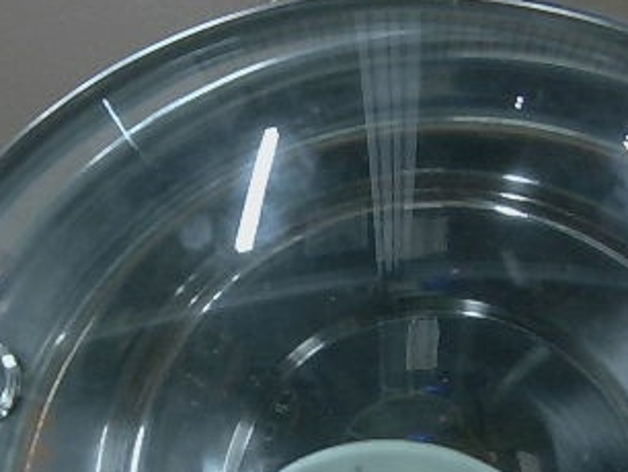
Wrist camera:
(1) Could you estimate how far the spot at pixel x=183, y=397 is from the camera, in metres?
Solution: about 0.256 metres
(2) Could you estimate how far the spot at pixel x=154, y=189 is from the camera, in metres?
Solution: about 0.224 metres
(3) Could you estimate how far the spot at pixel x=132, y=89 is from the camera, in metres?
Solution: about 0.211 metres
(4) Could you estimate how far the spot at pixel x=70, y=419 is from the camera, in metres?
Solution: about 0.235 metres
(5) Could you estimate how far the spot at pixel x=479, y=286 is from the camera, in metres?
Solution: about 0.254 metres
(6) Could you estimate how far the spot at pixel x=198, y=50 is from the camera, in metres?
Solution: about 0.211 metres
